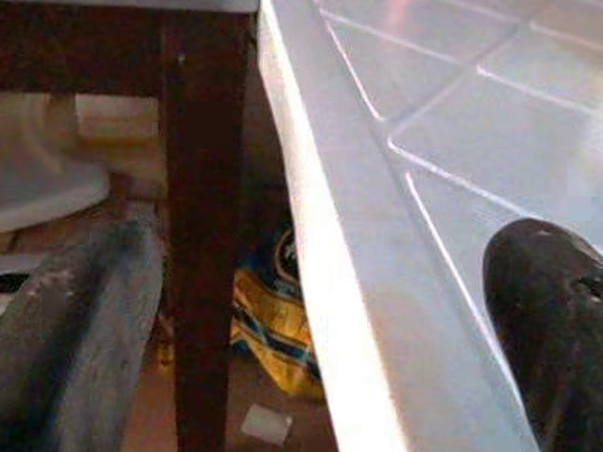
depth to point 187,355: 25.5 inches
distance camera to point 590,354: 2.8 inches
point 424,103 z-depth: 10.7 inches
point 436,63 depth beyond point 547,149: 2.5 inches
point 451,361 distance to camera: 5.8 inches
point 335,67 range from camera: 11.6 inches
